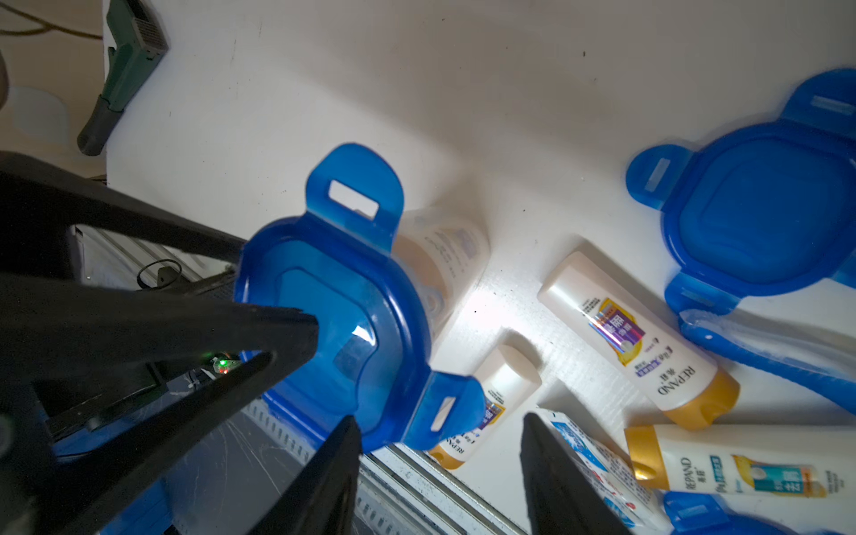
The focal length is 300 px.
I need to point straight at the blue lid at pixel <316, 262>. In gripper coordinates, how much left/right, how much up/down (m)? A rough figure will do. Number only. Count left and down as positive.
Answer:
+0.04, -0.04
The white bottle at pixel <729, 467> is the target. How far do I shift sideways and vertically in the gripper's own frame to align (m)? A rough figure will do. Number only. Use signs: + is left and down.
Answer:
-0.17, +0.09
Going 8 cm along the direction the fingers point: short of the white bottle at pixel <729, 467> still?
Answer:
nope
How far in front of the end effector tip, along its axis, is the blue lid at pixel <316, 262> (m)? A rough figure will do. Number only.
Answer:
0.03
